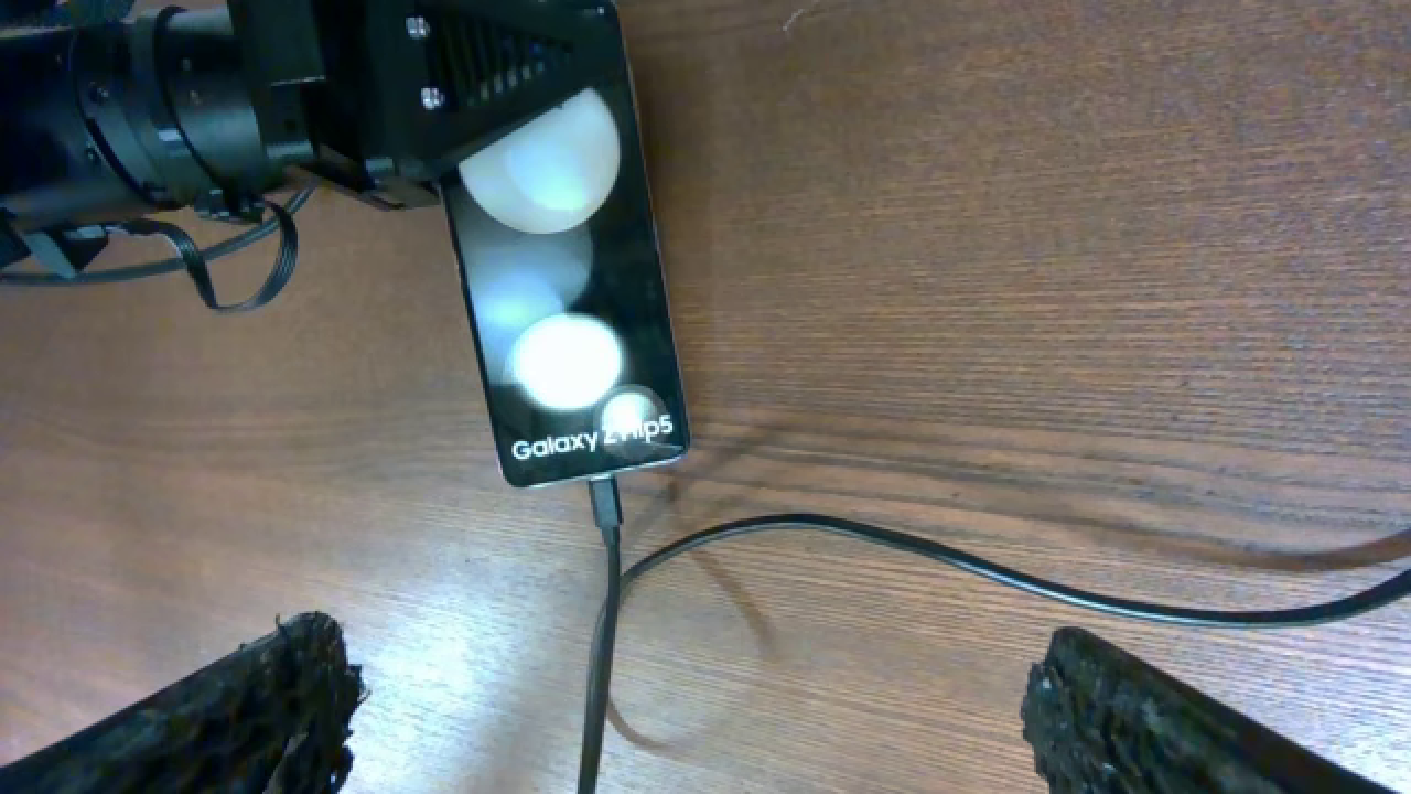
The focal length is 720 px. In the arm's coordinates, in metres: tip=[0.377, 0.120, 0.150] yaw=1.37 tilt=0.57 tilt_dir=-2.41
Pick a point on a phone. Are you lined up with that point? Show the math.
Phone: at (565, 285)
Spot straight below the gripper: (921, 458)
Error right in the picture ≈ -0.116 m
Error up in the picture ≈ 0.056 m
Picture right, in the arm's axes = (cos(yaw), sin(yaw)) = (cos(1.37), sin(1.37)) = (0.199, 0.980)
Picture up, in the arm's axes = (-sin(yaw), cos(yaw)) = (-0.980, 0.199)
Move = error right · picture right + error up · picture up = -0.116 · (0.199, 0.980) + 0.056 · (-0.980, 0.199) = (-0.078, -0.103) m
Goal = tip + move = (0.377, 0.120) + (-0.078, -0.103) = (0.299, 0.017) m
Distance to move = √((-0.078)² + (-0.103)²) = 0.129 m
Lined up (within 0.02 m)? 0.129 ≥ 0.02, so no
